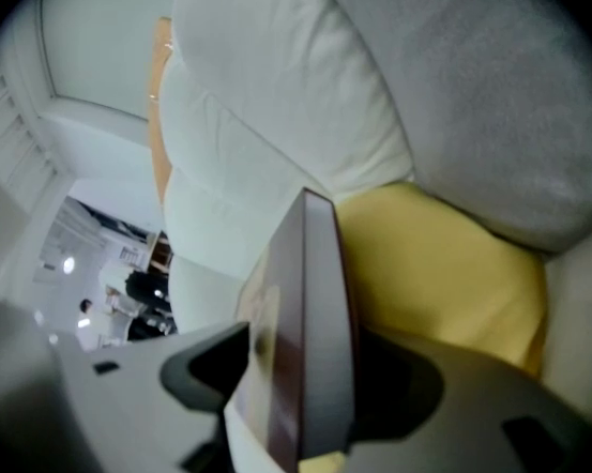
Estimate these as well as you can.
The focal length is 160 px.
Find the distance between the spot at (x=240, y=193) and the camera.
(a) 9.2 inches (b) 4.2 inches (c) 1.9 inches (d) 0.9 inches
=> a
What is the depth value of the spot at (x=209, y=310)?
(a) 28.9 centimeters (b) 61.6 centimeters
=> a
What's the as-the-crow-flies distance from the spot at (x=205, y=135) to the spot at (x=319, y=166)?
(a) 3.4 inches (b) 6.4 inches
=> b
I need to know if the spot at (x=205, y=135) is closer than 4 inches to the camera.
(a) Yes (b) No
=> b
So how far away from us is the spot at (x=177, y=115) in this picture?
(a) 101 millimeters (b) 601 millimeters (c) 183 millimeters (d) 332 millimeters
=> c
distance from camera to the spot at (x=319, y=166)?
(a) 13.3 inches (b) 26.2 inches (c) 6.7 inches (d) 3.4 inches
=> c
